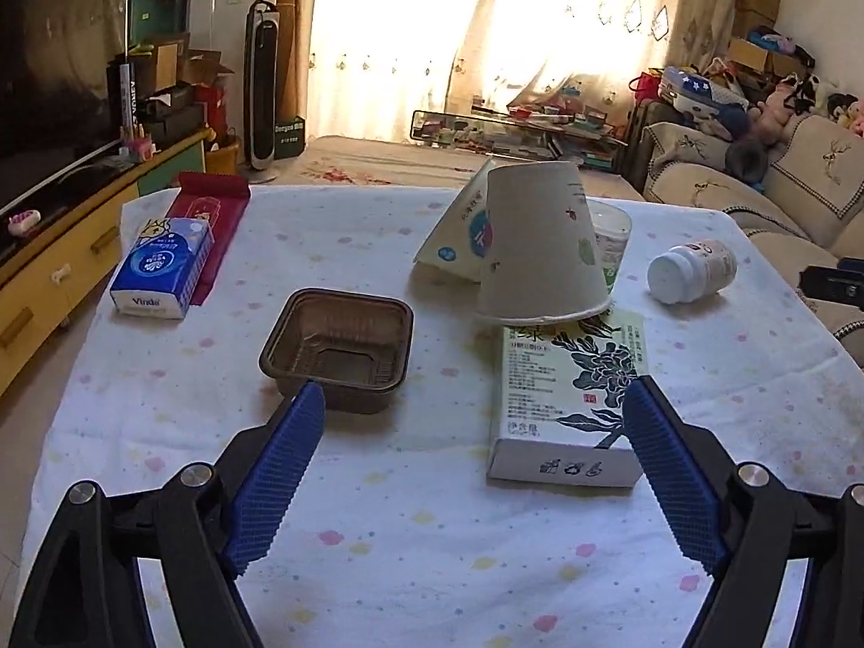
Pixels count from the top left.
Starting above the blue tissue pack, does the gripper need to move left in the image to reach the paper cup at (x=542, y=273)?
no

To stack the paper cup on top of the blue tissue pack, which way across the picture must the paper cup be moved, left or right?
left

